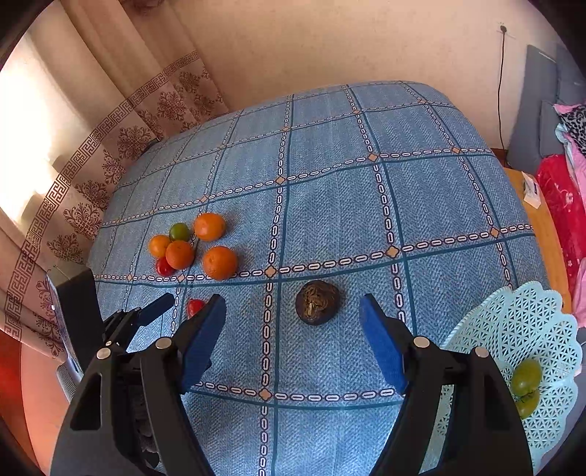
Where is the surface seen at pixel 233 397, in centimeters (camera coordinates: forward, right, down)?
(18.1, -5.7, 15.9)

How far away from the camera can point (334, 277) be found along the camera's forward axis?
0.212 meters

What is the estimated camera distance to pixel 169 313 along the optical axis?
24.9cm

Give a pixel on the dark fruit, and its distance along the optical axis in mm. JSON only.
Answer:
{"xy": [317, 302], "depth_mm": 182}

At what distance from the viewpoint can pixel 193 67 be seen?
0.755 metres

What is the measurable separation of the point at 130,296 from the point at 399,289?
1.180ft

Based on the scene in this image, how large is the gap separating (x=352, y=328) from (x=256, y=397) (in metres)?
0.114

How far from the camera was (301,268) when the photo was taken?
0.228m

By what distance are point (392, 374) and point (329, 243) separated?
6.54 inches

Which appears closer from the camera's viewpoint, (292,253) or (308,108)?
(292,253)

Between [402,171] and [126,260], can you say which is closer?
[402,171]

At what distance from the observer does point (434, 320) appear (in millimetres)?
157

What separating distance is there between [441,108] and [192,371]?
1.488ft

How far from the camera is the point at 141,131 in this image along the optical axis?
545 mm

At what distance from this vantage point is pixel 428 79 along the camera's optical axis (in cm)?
72.2

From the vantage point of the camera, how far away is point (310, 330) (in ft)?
0.642

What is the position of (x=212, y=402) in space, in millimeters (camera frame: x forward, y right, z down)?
(182, -83, 171)

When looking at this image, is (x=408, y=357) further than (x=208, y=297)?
No
